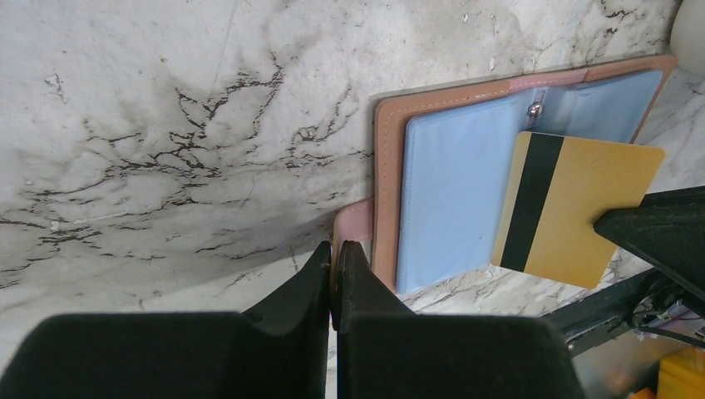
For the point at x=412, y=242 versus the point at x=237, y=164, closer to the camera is the point at x=237, y=164.
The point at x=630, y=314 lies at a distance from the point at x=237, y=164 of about 460 mm.
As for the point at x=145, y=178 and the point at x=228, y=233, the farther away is the point at x=228, y=233.
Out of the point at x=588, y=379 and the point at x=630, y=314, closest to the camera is the point at x=630, y=314.
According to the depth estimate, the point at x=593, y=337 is 393 mm from the camera.
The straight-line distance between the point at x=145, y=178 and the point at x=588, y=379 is 624 mm.
